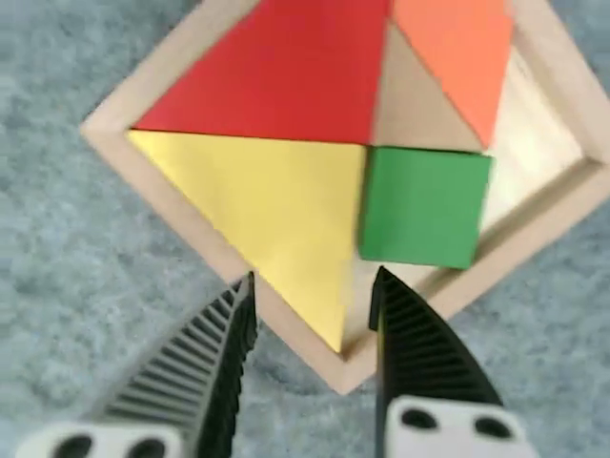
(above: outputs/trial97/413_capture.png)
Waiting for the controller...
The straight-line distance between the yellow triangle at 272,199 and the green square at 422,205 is 4.7 centimetres.
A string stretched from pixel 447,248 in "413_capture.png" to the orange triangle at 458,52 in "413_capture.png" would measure 5.8 centimetres.
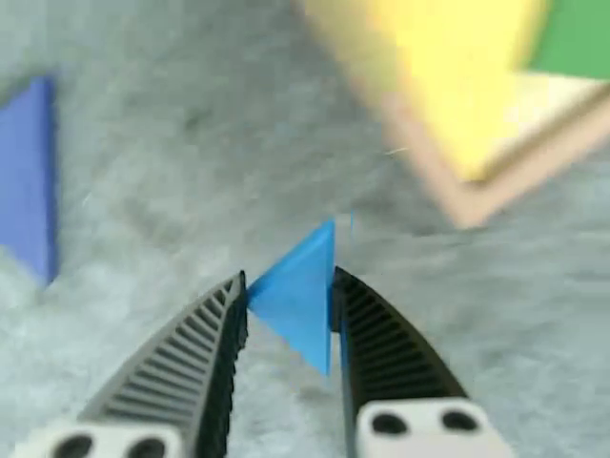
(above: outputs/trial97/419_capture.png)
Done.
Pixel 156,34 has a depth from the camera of 12.2 centimetres.
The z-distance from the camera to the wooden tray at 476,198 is 14.5 centimetres.
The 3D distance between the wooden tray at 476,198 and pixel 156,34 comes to 11.1 centimetres.
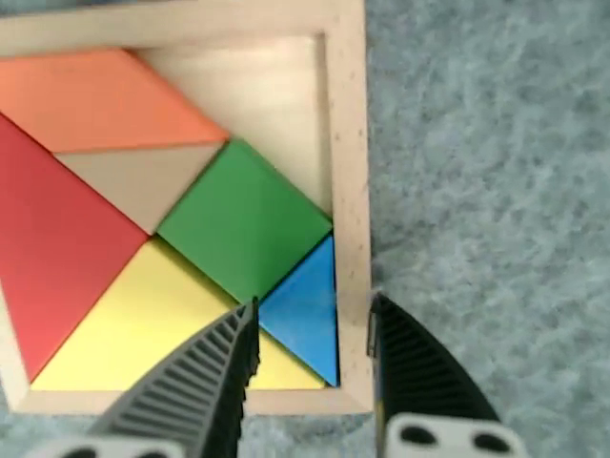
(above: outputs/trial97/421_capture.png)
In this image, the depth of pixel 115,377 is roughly 14.1 centimetres.
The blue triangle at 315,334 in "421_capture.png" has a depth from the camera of 13.0 centimetres.
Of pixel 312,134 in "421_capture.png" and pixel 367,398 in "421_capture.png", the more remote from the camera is pixel 367,398 in "421_capture.png".
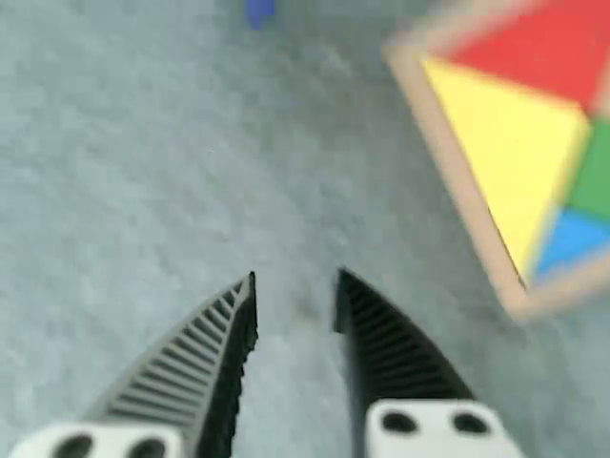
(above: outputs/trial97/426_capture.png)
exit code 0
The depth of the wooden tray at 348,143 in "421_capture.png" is 11.1 centimetres.
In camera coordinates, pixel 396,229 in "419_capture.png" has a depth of 15.1 centimetres.
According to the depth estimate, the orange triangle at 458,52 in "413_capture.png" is 12.2 centimetres from the camera.
